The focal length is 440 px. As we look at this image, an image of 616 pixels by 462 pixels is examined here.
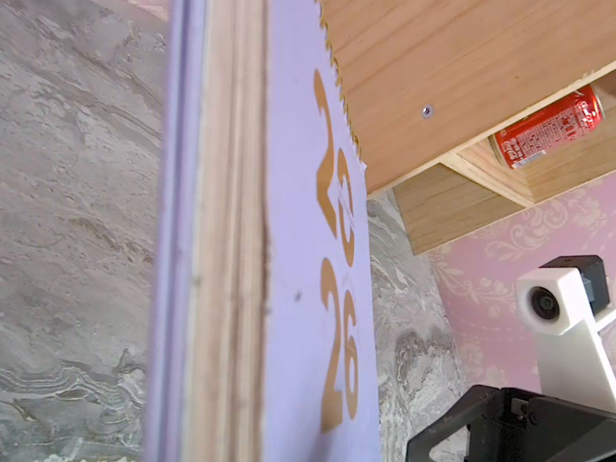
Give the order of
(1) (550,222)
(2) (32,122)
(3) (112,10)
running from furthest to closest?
1. (1) (550,222)
2. (3) (112,10)
3. (2) (32,122)

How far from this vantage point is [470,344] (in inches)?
32.52

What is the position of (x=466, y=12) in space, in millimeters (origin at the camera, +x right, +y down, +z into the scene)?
(122, -154, 333)

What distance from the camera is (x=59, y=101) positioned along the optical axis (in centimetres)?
36.0

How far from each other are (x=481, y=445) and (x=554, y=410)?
5.1 cm

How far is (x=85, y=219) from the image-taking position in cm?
33.7

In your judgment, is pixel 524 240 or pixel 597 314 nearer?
pixel 597 314

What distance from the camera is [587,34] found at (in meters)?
0.28

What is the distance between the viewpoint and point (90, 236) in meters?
0.34

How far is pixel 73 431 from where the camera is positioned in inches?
10.93

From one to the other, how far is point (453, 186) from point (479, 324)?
0.27 metres

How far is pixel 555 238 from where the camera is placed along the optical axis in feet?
2.44

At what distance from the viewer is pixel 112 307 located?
32.5 centimetres

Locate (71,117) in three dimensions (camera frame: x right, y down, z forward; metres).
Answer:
(-0.169, -0.075, 0.363)

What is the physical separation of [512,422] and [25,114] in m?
0.37

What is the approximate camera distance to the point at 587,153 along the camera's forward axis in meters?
0.60

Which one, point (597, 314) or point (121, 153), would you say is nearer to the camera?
point (597, 314)

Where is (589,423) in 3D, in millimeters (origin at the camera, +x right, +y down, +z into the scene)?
(152, 97, 214)

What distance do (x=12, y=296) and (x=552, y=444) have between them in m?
0.32

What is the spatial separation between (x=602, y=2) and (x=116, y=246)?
370mm

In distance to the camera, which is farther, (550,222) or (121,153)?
(550,222)

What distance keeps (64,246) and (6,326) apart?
0.06 m

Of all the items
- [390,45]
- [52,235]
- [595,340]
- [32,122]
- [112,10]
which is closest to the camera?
[595,340]
